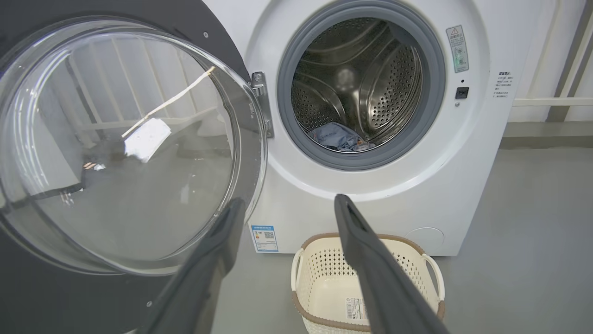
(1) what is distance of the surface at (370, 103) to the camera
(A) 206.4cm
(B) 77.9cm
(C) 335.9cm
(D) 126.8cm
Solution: B
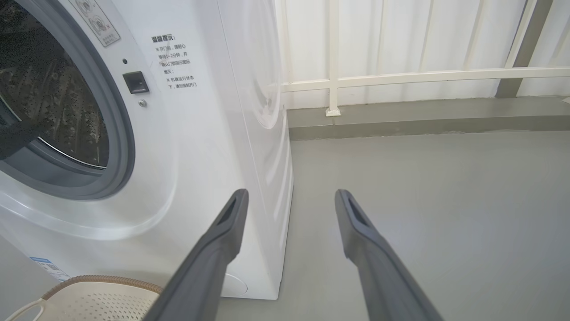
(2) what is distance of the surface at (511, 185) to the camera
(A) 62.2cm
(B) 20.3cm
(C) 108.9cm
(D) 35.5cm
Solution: A
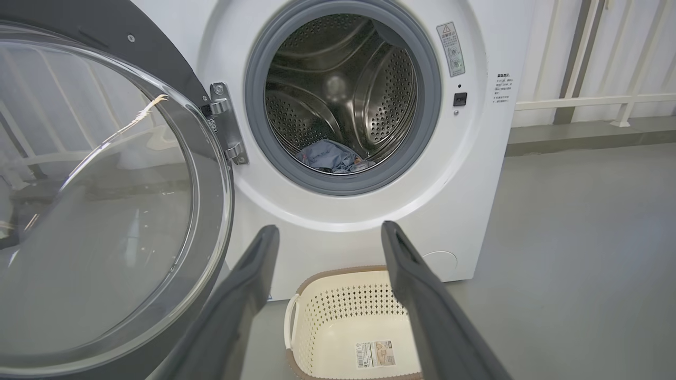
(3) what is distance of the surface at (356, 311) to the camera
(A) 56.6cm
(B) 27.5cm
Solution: A
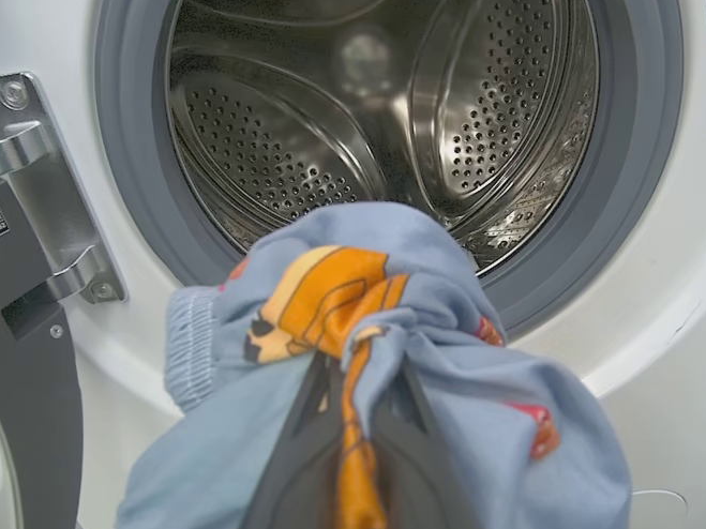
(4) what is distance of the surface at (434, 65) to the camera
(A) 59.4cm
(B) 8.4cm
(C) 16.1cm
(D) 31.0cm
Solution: A
